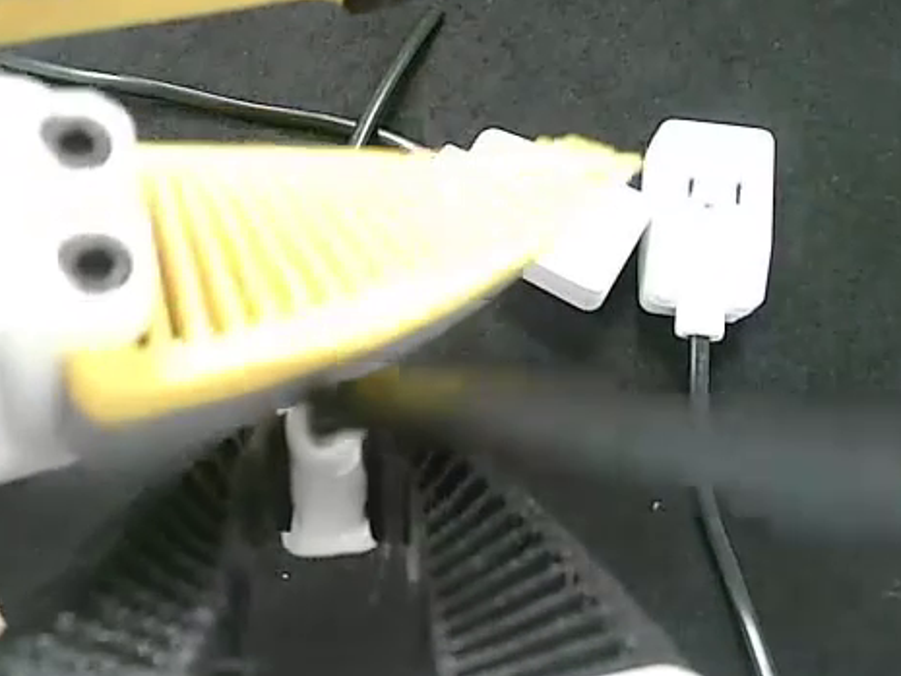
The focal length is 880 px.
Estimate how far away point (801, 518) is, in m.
0.222
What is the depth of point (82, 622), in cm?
8.9
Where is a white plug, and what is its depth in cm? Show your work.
Location: (706, 184)
Edge pixels: (703, 335), (710, 122)
Size in pixels = sqrt((710 - 703)**2 + (335 - 122)**2) = 213 px
True size ~ 5.8 cm
Depth = focal length * true size / size in pixels = 880 * 5.8 / 213 = 24.0 cm
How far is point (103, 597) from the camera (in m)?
0.092
